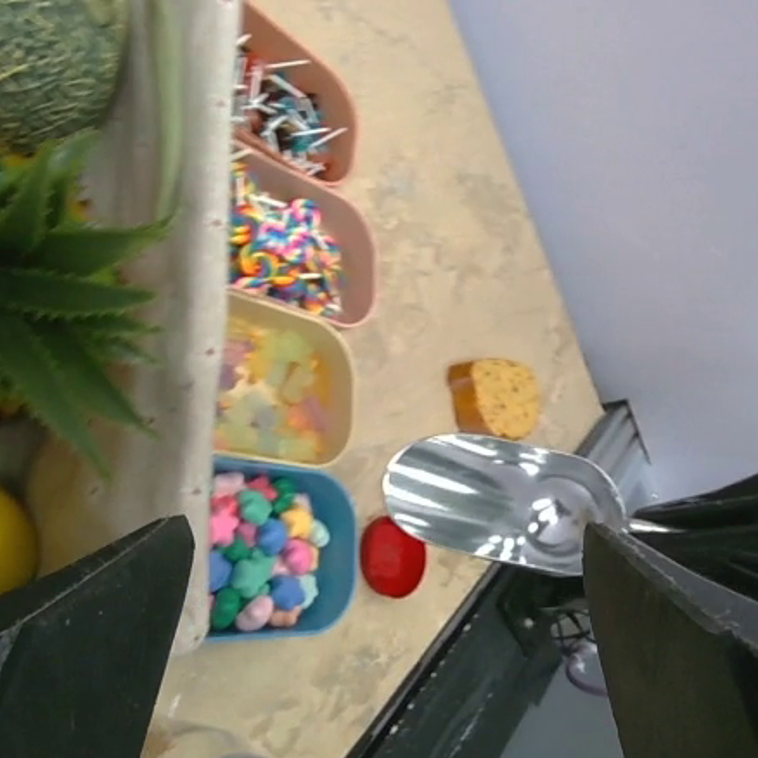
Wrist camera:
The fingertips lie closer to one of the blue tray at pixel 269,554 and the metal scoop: the metal scoop.
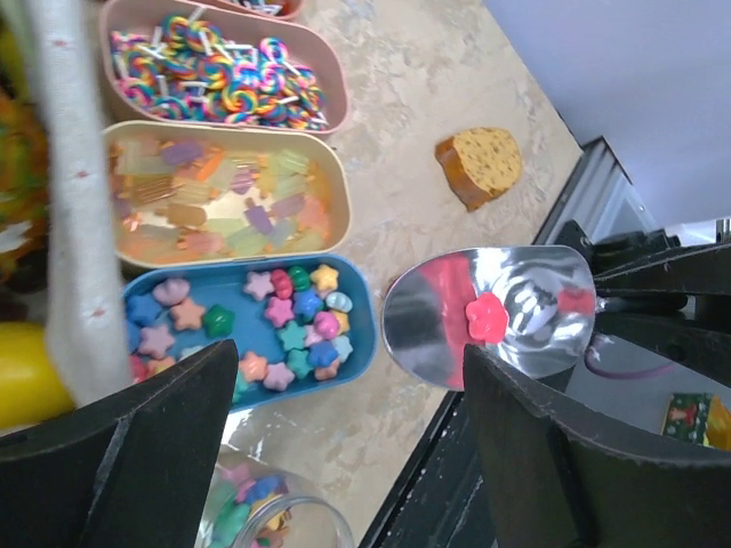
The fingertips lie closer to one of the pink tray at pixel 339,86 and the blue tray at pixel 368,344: the blue tray.
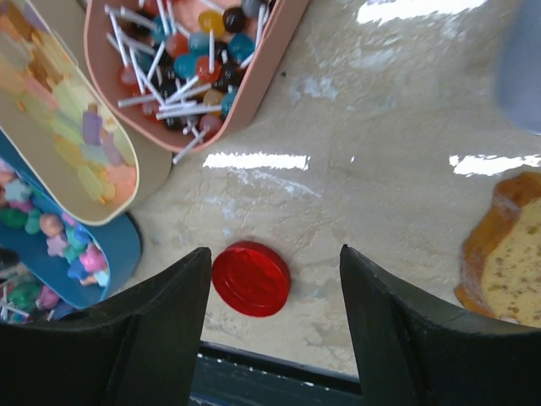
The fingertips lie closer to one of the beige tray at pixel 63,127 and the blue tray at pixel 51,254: the beige tray.
